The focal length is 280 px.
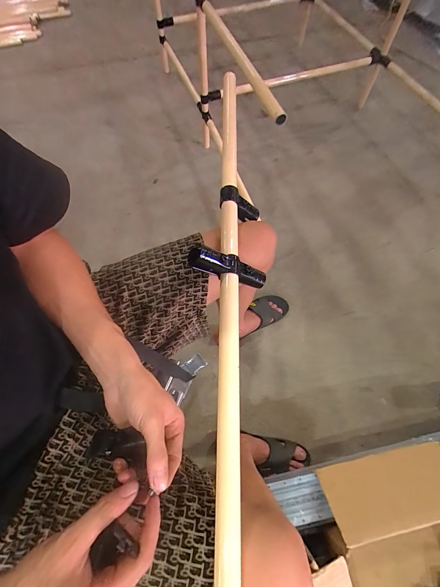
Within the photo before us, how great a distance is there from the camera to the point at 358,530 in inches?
21.23

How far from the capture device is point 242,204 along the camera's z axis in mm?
489

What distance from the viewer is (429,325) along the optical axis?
3.137 feet

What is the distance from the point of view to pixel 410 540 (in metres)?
0.619

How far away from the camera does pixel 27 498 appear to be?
0.315 metres

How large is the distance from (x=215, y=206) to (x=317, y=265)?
460 millimetres

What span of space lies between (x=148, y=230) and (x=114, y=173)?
343 millimetres

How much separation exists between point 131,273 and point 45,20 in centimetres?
218.5

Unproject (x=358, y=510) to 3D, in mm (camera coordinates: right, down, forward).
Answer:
(277, 433, 563)

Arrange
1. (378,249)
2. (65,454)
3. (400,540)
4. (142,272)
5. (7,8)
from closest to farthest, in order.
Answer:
1. (65,454)
2. (142,272)
3. (400,540)
4. (378,249)
5. (7,8)

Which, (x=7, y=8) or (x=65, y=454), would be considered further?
(x=7, y=8)

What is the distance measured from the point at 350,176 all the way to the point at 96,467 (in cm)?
134.1

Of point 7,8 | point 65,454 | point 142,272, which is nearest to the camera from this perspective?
point 65,454

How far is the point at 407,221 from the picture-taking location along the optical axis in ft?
3.794

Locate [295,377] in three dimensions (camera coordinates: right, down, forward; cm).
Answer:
(23.2, 25.9, 86.6)

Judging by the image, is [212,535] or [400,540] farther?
[400,540]

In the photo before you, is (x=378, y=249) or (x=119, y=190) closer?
(x=378, y=249)

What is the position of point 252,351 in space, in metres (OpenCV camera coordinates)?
(0.103, 0.186, 0.902)

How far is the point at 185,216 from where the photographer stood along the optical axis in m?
1.099

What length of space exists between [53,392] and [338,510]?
1.945 ft

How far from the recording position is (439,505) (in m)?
0.555

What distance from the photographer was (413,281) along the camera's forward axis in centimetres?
103.3

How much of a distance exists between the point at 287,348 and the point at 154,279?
59.9 cm
